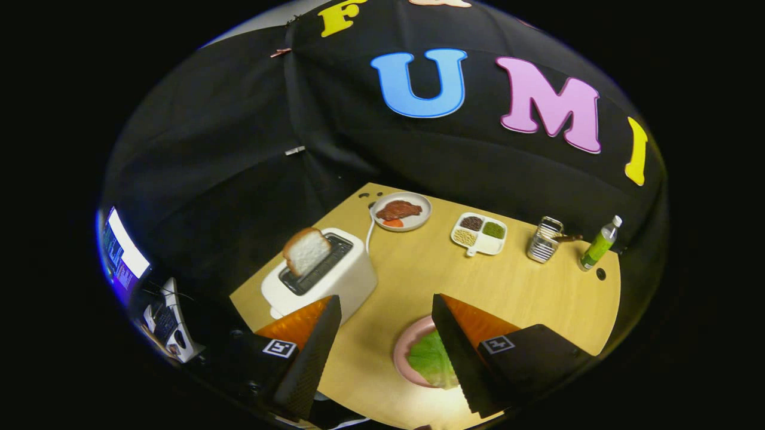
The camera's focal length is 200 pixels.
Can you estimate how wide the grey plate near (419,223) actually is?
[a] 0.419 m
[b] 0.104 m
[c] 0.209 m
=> c
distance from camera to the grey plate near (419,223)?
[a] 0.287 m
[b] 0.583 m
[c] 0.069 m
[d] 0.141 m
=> b
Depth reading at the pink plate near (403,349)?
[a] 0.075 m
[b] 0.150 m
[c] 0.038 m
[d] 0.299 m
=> d
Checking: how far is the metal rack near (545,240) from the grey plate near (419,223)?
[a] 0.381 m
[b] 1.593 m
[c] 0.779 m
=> a
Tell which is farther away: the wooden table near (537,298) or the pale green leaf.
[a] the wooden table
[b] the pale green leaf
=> a
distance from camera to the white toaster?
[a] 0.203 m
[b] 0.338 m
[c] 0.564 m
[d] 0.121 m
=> b
